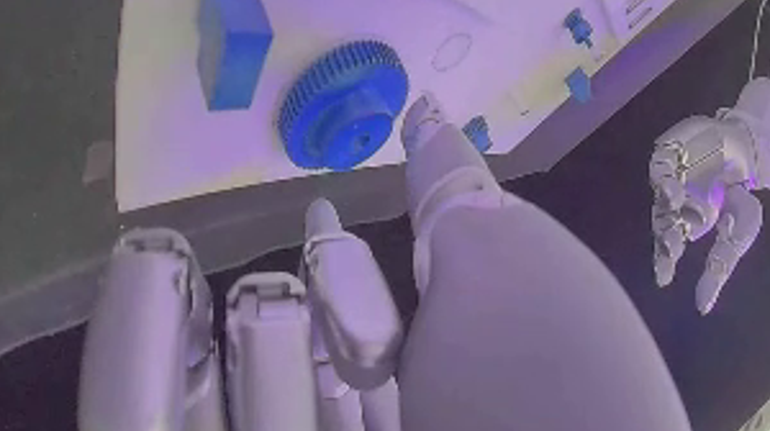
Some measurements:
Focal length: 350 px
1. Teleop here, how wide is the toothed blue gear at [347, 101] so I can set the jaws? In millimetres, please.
56 mm
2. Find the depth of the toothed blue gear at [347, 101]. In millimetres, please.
131 mm
